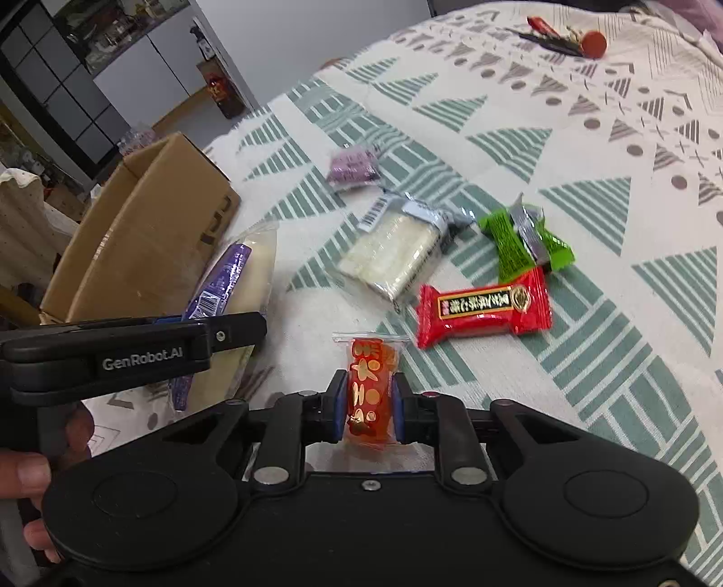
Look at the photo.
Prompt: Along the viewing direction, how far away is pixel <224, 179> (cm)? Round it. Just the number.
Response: 27

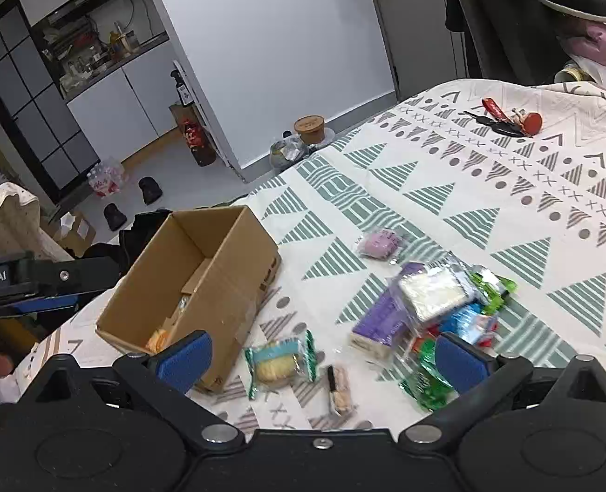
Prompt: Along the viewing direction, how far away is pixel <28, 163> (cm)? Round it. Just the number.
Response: 236

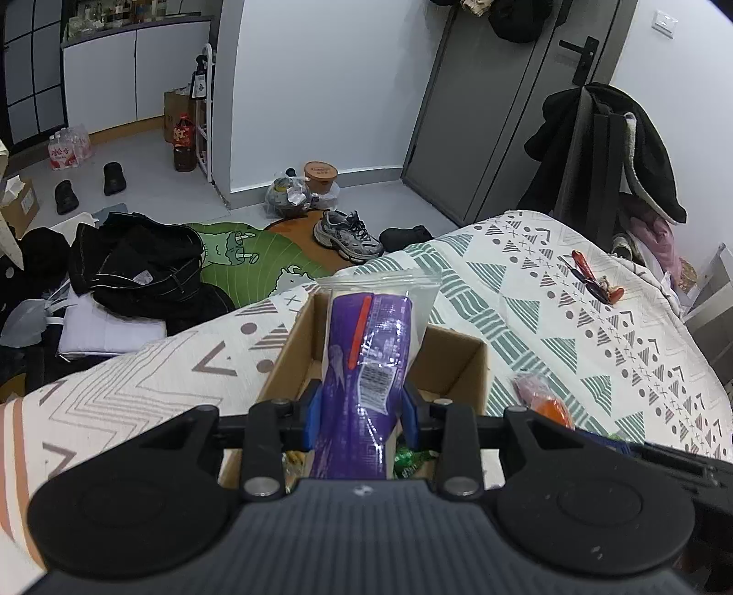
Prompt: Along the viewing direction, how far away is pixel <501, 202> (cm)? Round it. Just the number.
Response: 135

